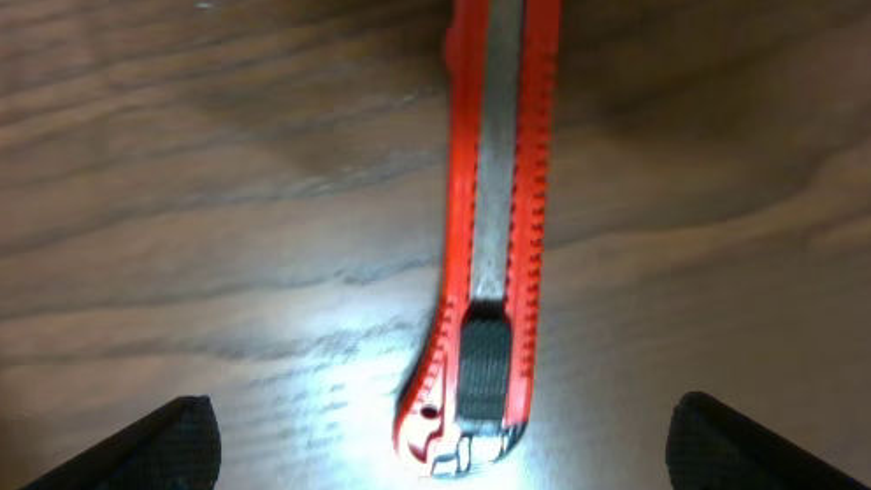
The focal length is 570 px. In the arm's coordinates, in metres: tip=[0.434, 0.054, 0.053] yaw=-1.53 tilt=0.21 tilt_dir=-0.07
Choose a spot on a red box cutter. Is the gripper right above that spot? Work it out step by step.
Red box cutter: at (467, 392)
Where the gripper would land: (436, 314)
Offset right in the picture ≈ 0.008 m
Offset up in the picture ≈ -0.021 m
Picture right, in the arm's axes = (cos(yaw), sin(yaw)) = (cos(-1.53), sin(-1.53)) = (0.041, -0.999)
Picture up, in the arm's axes = (-sin(yaw), cos(yaw)) = (0.999, 0.041)
Move = offset right × picture right + offset up × picture up = 0.008 × (0.041, -0.999) + (-0.021) × (0.999, 0.041) = (-0.021, -0.009) m
Goal = tip + move = (0.434, 0.054) + (-0.021, -0.009) = (0.413, 0.045) m
Length of the move = √((-0.021)² + (-0.009)²) = 0.023 m
Lined up (within 0.02 m)? 0.023 ≥ 0.02, so no
